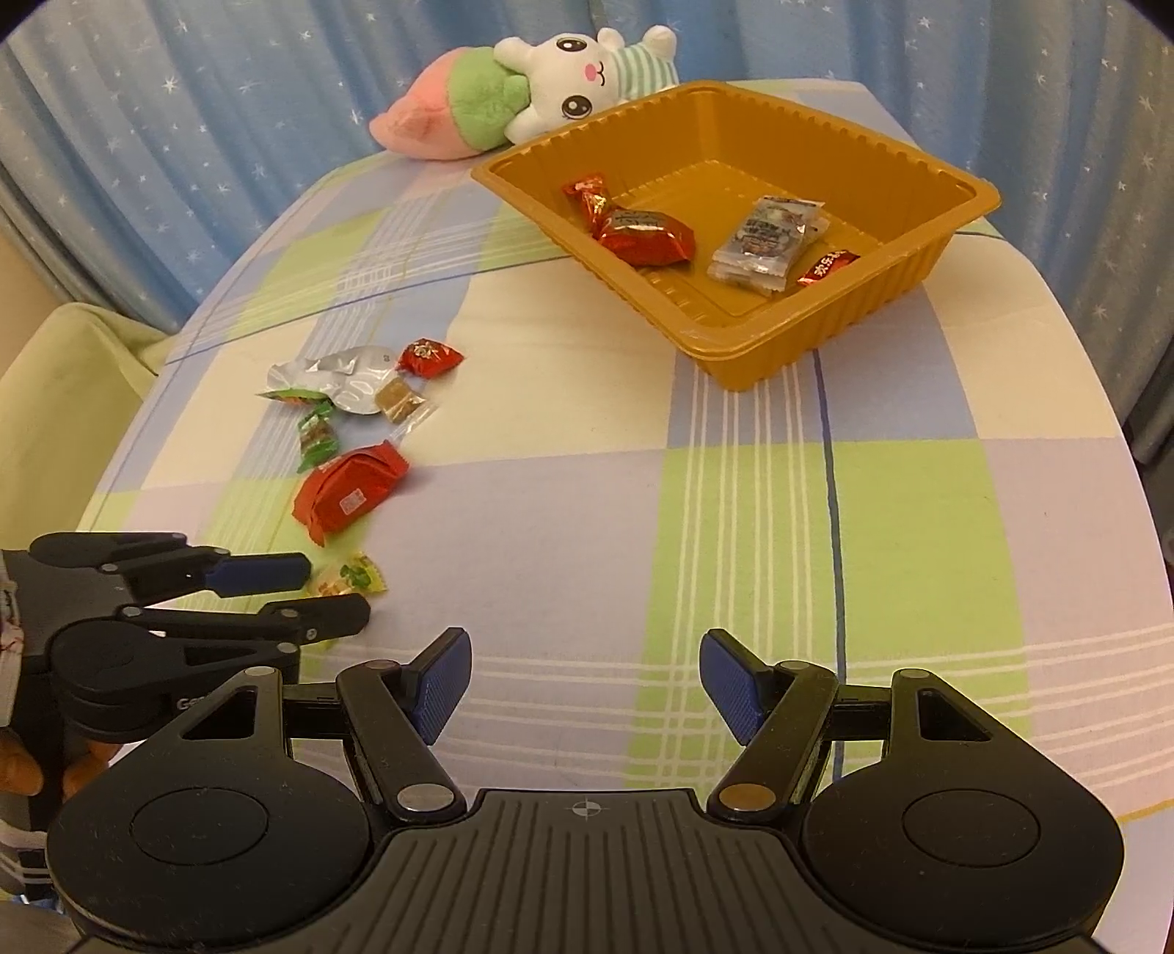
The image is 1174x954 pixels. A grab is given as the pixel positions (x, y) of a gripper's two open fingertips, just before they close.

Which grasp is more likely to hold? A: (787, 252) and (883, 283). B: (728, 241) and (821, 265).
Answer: B

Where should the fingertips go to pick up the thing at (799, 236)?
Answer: [[706, 244], [833, 285]]

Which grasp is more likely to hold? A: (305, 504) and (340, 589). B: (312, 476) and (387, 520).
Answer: B

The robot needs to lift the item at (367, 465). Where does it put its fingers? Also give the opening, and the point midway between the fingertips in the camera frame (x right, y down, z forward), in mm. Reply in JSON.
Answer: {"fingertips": [[298, 544], [406, 439]], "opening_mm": 82, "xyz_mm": [-124, -9, 274]}

